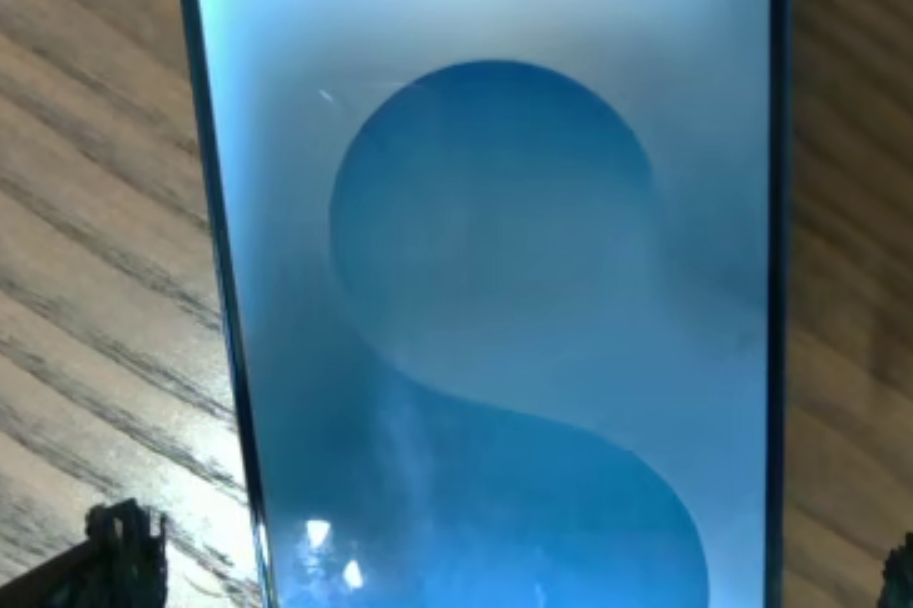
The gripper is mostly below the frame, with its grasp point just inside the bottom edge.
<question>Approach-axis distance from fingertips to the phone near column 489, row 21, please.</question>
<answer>Something like 0.040 metres.</answer>
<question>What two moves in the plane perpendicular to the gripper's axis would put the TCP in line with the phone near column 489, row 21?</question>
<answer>It's 0.003 metres to the left and 0.058 metres up.</answer>
